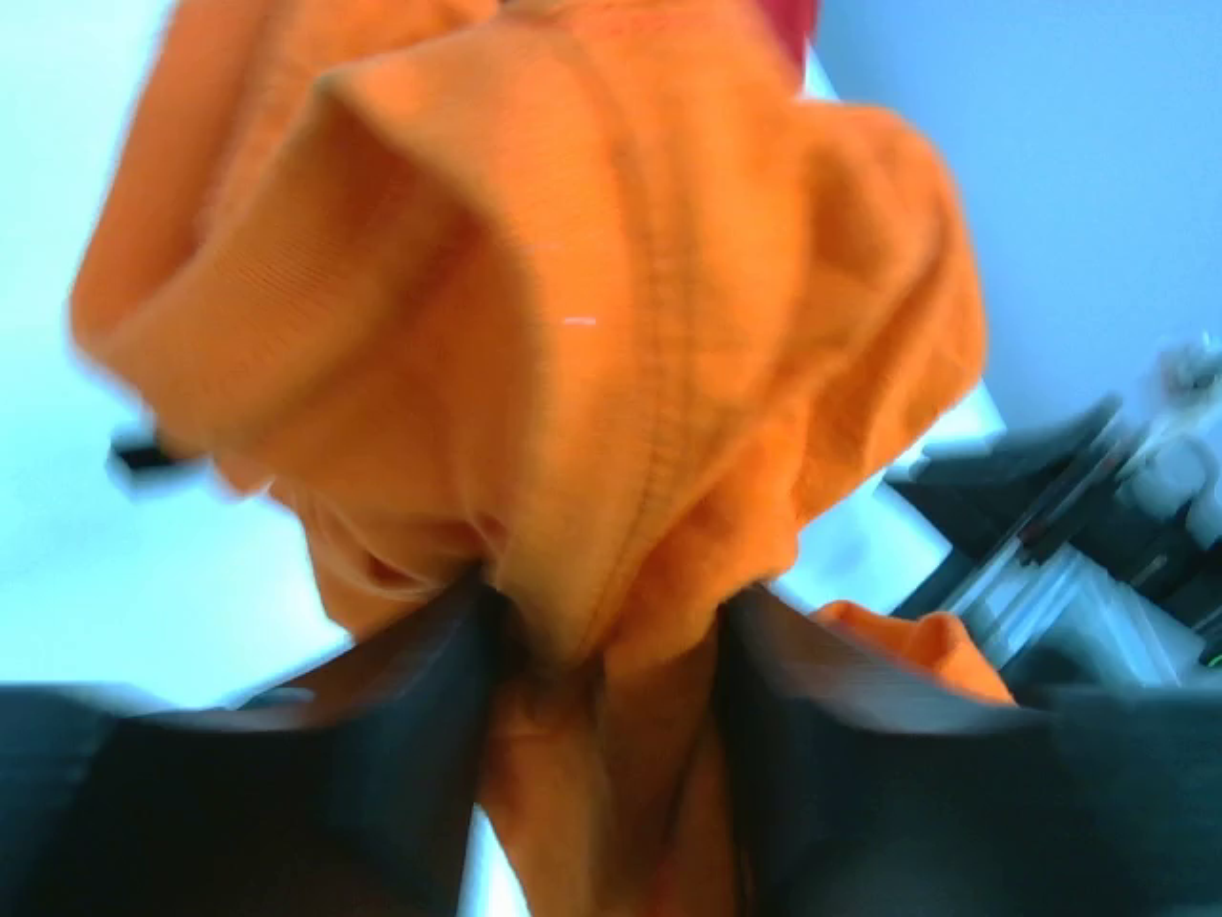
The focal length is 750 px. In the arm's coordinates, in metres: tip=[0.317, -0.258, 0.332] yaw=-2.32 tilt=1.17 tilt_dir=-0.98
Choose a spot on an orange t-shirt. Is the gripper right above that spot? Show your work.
Orange t-shirt: pixel (575, 327)
Spot straight below the gripper: (607, 556)
Offset right in the picture ≈ -0.031 m
Offset up in the picture ≈ 0.023 m
Picture right, in the arm's axes = (cos(yaw), sin(yaw)) = (cos(-2.32), sin(-2.32)) = (-0.681, -0.732)
Picture up, in the arm's axes = (-sin(yaw), cos(yaw)) = (0.732, -0.681)
Move = offset right × picture right + offset up × picture up = -0.031 × (-0.681, -0.732) + 0.023 × (0.732, -0.681) = (0.038, 0.007) m
Target = tip + move = (0.317, -0.258) + (0.038, 0.007) = (0.355, -0.251) m
Distance to move = √(0.038² + 0.007²) = 0.039 m
Lined up (within 0.02 m)? 0.039 ≥ 0.02, so no
